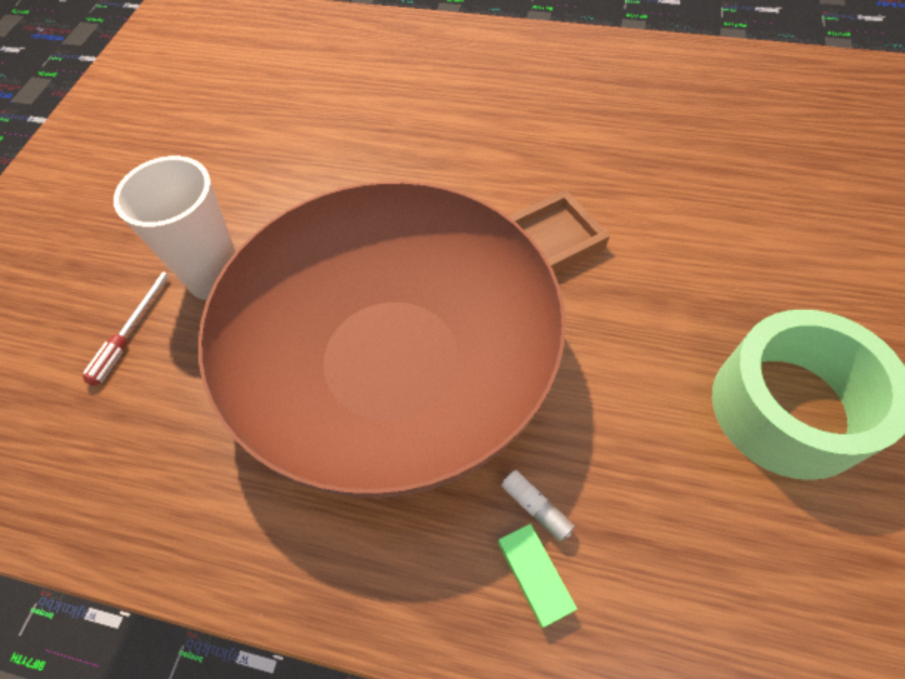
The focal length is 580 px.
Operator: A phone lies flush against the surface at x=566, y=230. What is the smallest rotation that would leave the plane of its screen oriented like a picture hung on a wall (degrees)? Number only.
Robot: 90
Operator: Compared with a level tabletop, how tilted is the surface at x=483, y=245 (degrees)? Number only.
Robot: 48
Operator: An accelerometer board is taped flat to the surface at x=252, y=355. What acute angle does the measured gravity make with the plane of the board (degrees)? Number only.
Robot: 55
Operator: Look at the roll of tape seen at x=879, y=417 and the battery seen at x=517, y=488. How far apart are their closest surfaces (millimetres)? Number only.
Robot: 126
